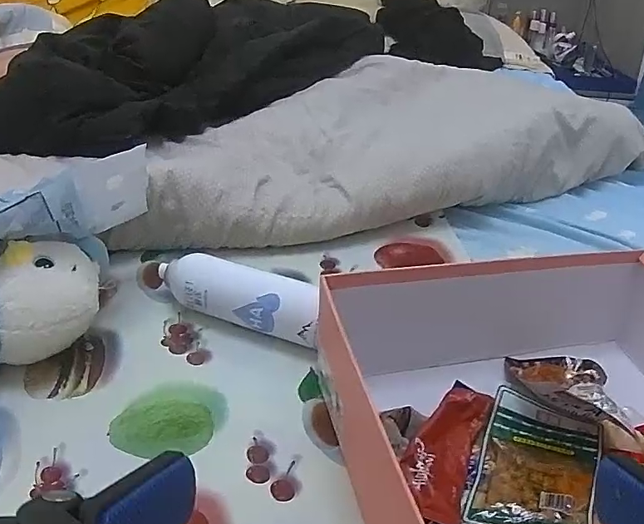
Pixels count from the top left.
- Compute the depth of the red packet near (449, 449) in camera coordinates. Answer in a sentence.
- It's about 44.3 cm away.
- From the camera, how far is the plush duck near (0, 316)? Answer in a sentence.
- The depth is 51.3 cm.
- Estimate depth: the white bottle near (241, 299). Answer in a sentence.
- The camera is 60.4 cm from the white bottle near (241, 299).
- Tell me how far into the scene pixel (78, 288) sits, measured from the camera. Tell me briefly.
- Roughly 55.8 cm.
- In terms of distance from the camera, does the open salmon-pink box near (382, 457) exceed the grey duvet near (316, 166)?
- no
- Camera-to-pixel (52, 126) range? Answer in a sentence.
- I'd estimate 79.6 cm.
